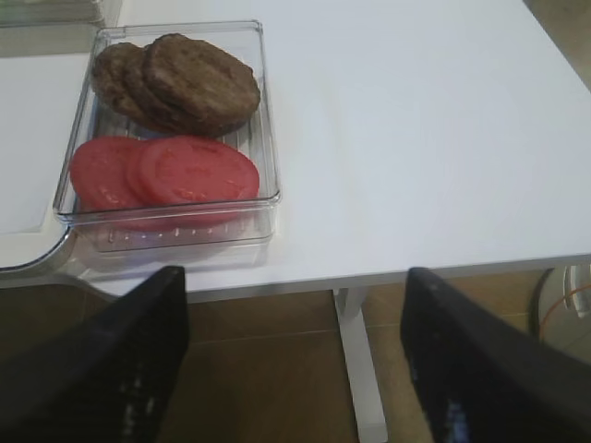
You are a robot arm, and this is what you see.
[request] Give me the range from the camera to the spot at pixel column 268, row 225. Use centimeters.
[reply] It's roughly 31.1 cm from the lens.
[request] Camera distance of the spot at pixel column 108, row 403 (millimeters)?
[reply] Approximately 74 mm.
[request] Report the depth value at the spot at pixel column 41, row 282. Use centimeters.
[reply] Somewhere near 29.0 cm.
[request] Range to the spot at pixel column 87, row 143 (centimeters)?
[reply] Maybe 29.6 cm.
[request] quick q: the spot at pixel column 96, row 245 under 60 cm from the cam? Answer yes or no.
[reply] yes
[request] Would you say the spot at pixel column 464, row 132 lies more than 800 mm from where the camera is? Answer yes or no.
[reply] no
